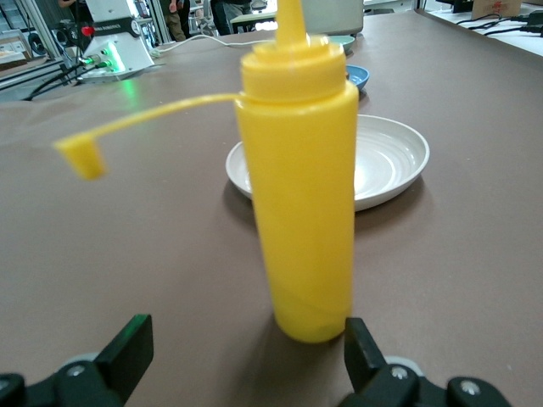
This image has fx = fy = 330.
Input: Is the pixel column number of the beige-white plate at (387,162) higher than that of the image's centre column?
Output: Yes.
Input: If the camera panned left, would the beige-white plate at (387,162)'s distance from the centre of the view grow?
Output: Yes.
